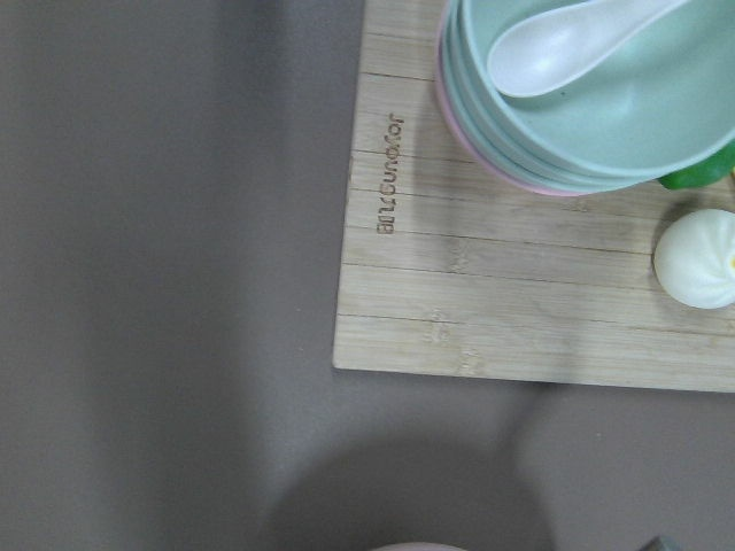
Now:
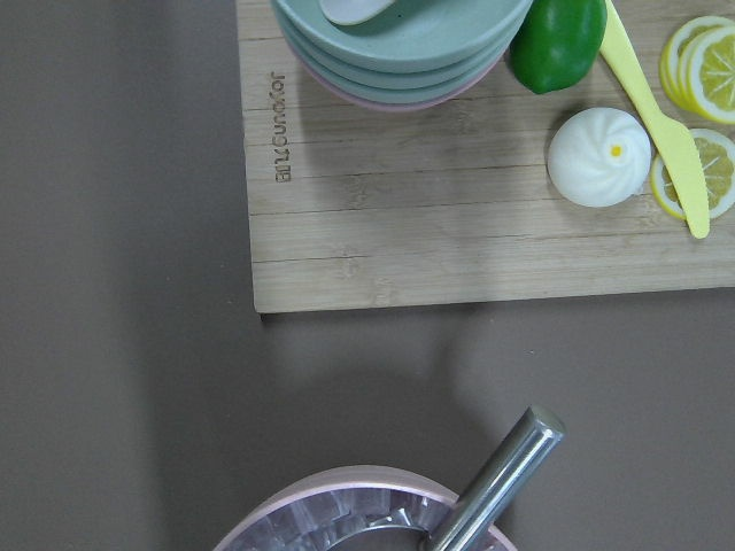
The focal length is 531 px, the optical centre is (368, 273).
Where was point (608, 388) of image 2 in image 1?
[665, 479]
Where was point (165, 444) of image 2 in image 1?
[210, 491]
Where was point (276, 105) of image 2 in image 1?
[389, 150]
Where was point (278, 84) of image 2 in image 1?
[395, 128]
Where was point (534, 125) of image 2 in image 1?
[647, 213]
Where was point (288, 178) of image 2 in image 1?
[390, 230]
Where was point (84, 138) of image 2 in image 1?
[163, 147]
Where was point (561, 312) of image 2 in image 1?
[635, 401]
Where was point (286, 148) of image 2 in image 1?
[393, 198]
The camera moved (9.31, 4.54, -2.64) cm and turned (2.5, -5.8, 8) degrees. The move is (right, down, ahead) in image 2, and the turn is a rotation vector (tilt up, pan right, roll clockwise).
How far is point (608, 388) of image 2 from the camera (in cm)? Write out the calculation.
In image 1: (665, 479)
Lens distortion: small
With the camera's turn undone = (665, 479) rotated by (-2.5, 5.8, -8) degrees = (777, 470)
Shift in x = 777 − 608 = 169 px
Pixels from centre = 777 − 368 = 409 px
Depth = (focal length × move right − pixels from centre × move ahead) ÷ shift = (531 × 9.31 − 409 × (-2.64)) ÷ 169 = (4943.61 − (-1079.76)) ÷ 169 = 6023.37 ÷ 169 = 35.6 cm
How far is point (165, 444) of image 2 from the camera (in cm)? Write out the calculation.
In image 1: (210, 491)
Lens distortion: small
With the camera's turn undone = (210, 491) rotated by (-2.5, 5.8, -8) degrees = (297, 530)
Shift in x = 297 − 165 = 132 px
Pixels from centre = 297 − 368 = -71 px
Depth = (focal length × move right − pixels from centre × move ahead) ÷ shift = (531 × 9.31 − (-71) × (-2.64)) ÷ 132 = (4943.61 − 187.44) ÷ 132 = 4756.17 ÷ 132 = 36.0 cm
